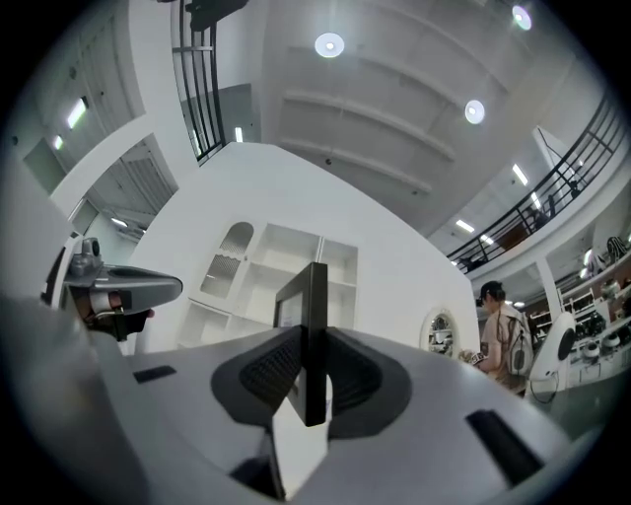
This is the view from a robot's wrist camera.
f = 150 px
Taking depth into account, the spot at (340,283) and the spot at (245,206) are 115.6 centimeters apart.
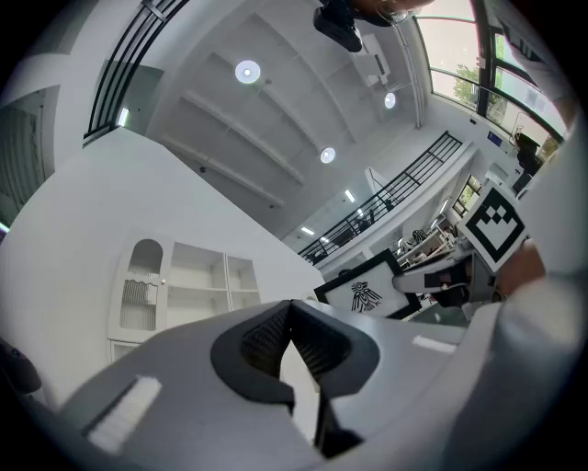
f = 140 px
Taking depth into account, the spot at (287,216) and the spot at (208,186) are 425.5 centimeters apart.
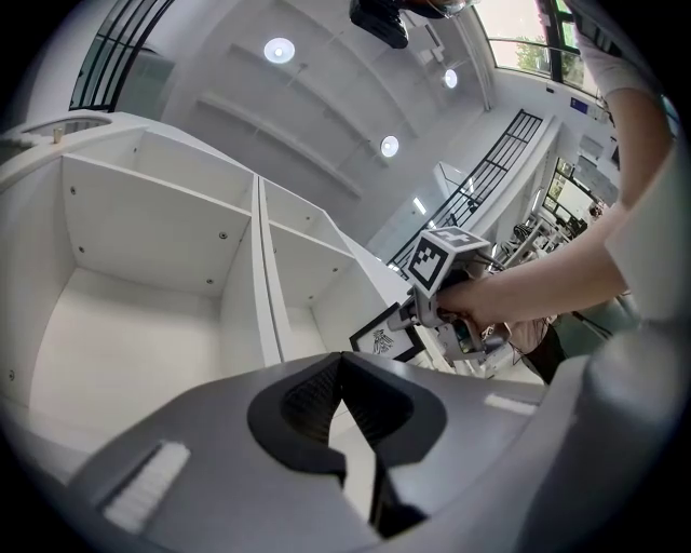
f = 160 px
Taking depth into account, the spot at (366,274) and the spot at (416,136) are 539.7 centimeters apart.
